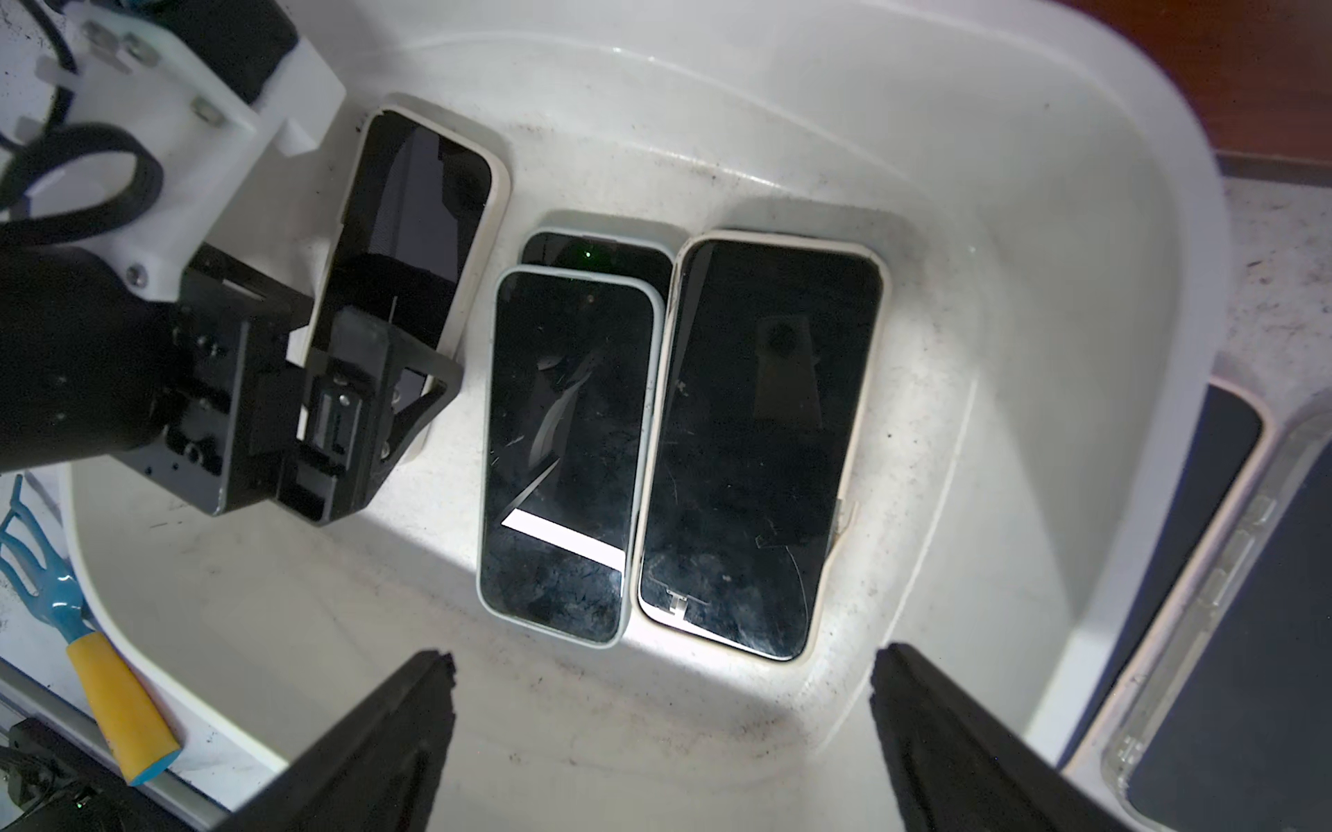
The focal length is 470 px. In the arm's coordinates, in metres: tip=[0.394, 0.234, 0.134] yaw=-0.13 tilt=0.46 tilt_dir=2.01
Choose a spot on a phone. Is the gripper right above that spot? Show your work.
Phone: pixel (576, 342)
Spot straight below the gripper: (724, 524)
Gap right in the picture ≈ -0.064 m
Gap up in the picture ≈ 0.068 m
Picture right, in the arm's axes = (cos(yaw), sin(yaw)) = (cos(-0.13), sin(-0.13)) = (0.992, -0.130)
Picture up, in the arm's axes = (-sin(yaw), cos(yaw)) = (0.130, 0.992)
Move = gap right × picture right + gap up × picture up = -0.064 × (0.992, -0.130) + 0.068 × (0.130, 0.992) = (-0.055, 0.076) m
New position = tip + move = (0.394, 0.234) + (-0.055, 0.076) = (0.339, 0.310) m
Distance to move = √((-0.055)² + 0.076²) = 0.094 m
Lined up (within 0.02 m)? 0.094 ≥ 0.02, so no
